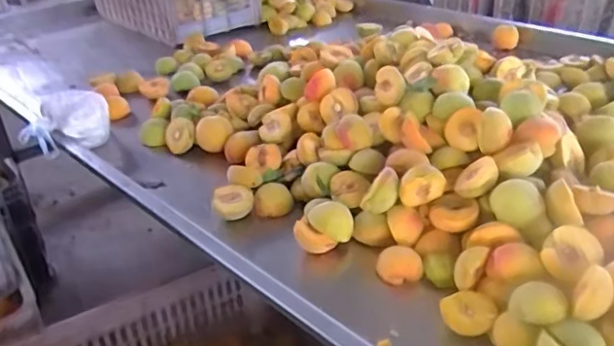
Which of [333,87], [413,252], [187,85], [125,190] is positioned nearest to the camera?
[413,252]

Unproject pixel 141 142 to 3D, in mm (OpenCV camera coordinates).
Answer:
(-299, -55, 1005)

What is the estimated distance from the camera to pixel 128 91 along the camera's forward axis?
1.213 metres

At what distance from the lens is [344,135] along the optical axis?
83.5cm

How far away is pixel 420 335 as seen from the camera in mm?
628

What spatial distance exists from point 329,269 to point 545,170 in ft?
1.045

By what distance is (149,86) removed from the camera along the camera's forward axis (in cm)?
120.5

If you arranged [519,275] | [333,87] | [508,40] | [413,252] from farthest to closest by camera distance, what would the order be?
[508,40] > [333,87] > [413,252] > [519,275]

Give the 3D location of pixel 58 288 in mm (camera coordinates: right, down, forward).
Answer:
(-582, 270, 1305)

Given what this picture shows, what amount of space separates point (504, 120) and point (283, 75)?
1.544ft

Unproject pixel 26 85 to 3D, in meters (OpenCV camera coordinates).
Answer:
(-0.709, -0.222, 1.407)

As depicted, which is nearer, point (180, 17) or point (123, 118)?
point (123, 118)

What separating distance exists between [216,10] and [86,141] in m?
0.690

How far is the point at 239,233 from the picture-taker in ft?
2.683

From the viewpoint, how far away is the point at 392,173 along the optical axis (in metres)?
0.713

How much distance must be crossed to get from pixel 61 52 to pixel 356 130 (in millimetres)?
1111

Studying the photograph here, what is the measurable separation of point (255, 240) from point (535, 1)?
1616 millimetres

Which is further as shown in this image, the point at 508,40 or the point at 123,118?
the point at 508,40

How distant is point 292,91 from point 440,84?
0.279 metres

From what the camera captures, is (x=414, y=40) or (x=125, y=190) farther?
(x=414, y=40)

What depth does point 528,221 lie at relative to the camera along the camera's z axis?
0.675 m

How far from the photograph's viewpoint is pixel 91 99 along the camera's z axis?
1.050 metres

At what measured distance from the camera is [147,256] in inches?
54.45
